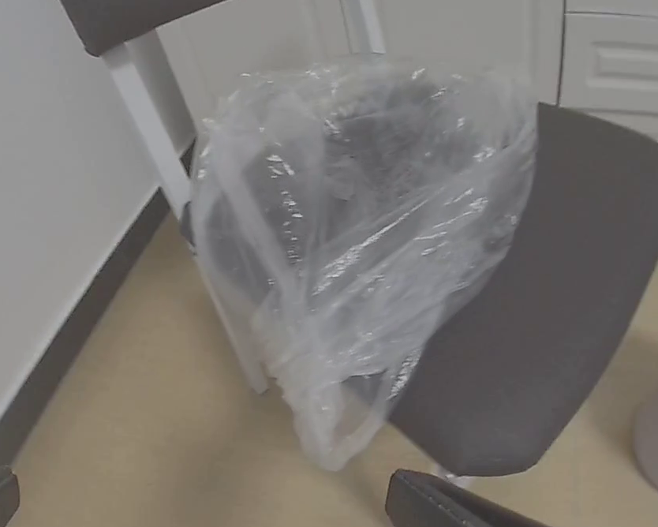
Looking through the camera, pixel <173, 52> is about 803 mm away.
From the lens, pixel <209, 462> is about 625 mm away.
Of pixel <272, 400> and pixel <128, 260>, the one sitting further away is pixel <128, 260>.
The camera is separated from pixel <117, 368> by 780 mm.
